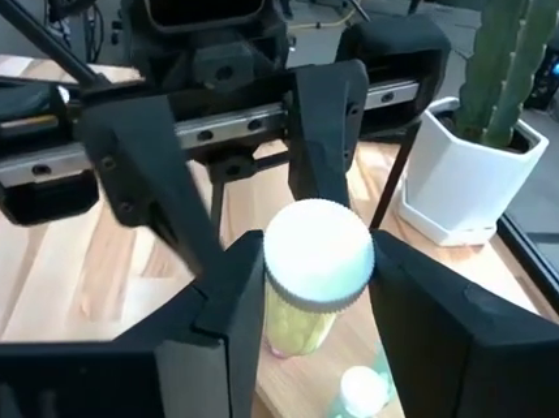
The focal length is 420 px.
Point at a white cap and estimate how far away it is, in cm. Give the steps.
Position in the image: (318, 249)
Edge pixels: (318, 199), (318, 310)
Size in pixels = 310 - 199 = 111 px
Actual size ≈ 2.6 cm
Depth = focal length · actual size / size in pixels = 420 · 2.6 / 111 = 9.8 cm
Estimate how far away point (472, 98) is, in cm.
45.8
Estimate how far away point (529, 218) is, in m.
2.10
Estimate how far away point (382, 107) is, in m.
0.20
